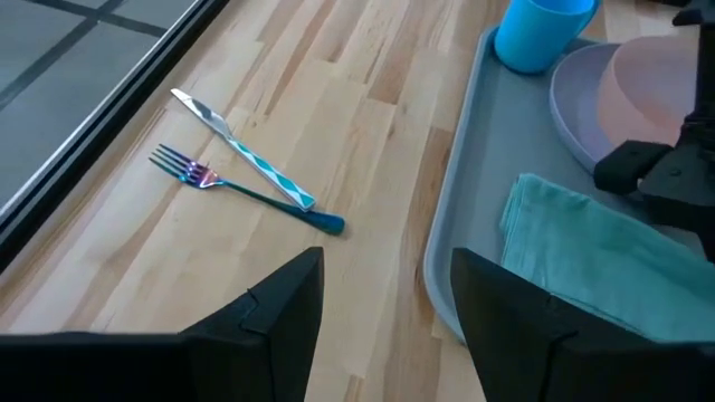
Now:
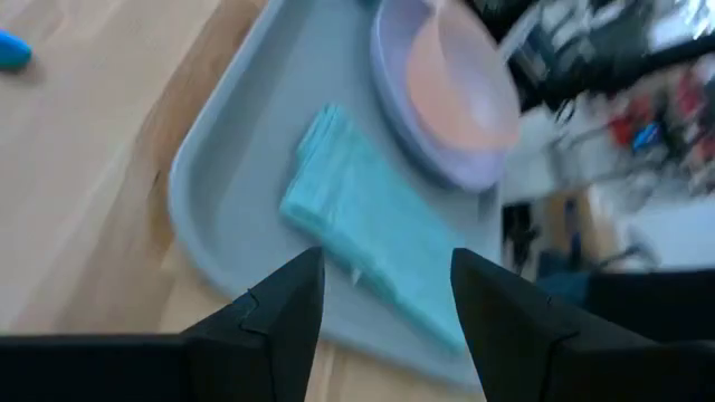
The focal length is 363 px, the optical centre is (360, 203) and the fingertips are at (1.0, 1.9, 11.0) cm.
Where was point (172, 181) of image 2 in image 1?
[425, 273]
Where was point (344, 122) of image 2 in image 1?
[536, 185]
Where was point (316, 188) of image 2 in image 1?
[523, 257]
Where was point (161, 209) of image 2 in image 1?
[423, 292]
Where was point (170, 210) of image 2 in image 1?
[427, 292]
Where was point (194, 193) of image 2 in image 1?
[439, 276]
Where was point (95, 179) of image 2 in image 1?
[385, 282]
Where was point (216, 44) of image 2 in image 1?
[431, 168]
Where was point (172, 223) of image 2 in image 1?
[431, 300]
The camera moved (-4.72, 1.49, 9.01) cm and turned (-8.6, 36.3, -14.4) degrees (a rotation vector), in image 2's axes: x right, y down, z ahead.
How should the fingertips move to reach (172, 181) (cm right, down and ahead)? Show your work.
In image 1: (425, 273)
Lens distortion: small, but the parallax is too slight for a reliable depth
Estimated depth: about 20.2 cm
Right of the camera = (x - centre x) * depth / focal length = (172 - 360) * 20.2 / 363 = -10.5 cm
Down from the camera = (y - centre y) * depth / focal length = (181 - 203) * 20.2 / 363 = -1.2 cm
From the fingertips = (right, down, depth) - fingertips = (-10.5, -1.2, 20.2) - (1.0, 1.9, 11.0) = (-11.5, -3.1, 9.2) cm
Between the fingers? no
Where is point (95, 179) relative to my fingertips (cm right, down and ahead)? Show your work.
In image 1: (385, 282)
Lens distortion: small
Corrected for the turn = (385, 282) rotated by (8.6, -36.3, 14.4) degrees = (116, 206)
Parallax in y = 206 - 179 = 27 px
Pixels from centre = 206 - 203 = 3 px
Depth = (focal length * move down - pixels from centre * move ahead) / parallax = (363 * 1.49 - 3 * 9.01) / 27 = (540.87 - 27.03) / 27 = 513.84 / 27 = 19.0 cm
Right of the camera = (x - centre x) * depth / focal length = (95 - 360) * 19.0 / 363 = -13.9 cm
Down from the camera = (y - centre y) * depth / focal length = (179 - 203) * 19.0 / 363 = -1.3 cm
From the fingertips = (right, down, depth) - fingertips = (-13.9, -1.3, 19.0) - (1.0, 1.9, 11.0) = (-14.9, -3.2, 8.0) cm
Between the fingers? no
